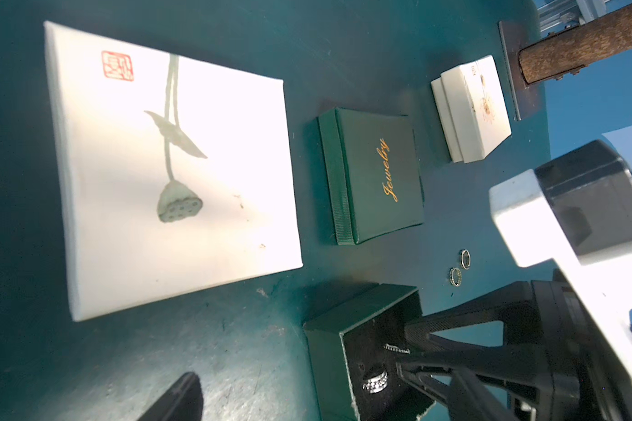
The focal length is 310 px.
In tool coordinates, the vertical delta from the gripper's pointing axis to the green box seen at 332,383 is 8 centimeters down.
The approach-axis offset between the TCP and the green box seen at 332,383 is 5 centimeters.
